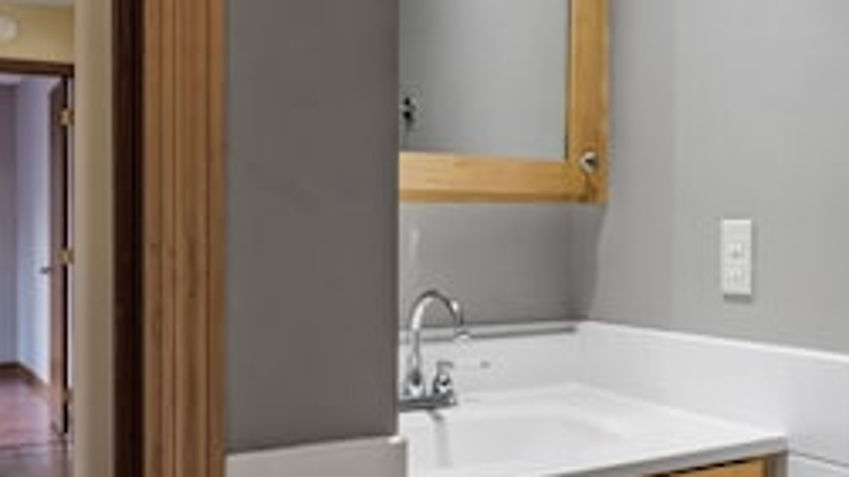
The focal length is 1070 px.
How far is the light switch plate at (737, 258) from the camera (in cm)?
185.2
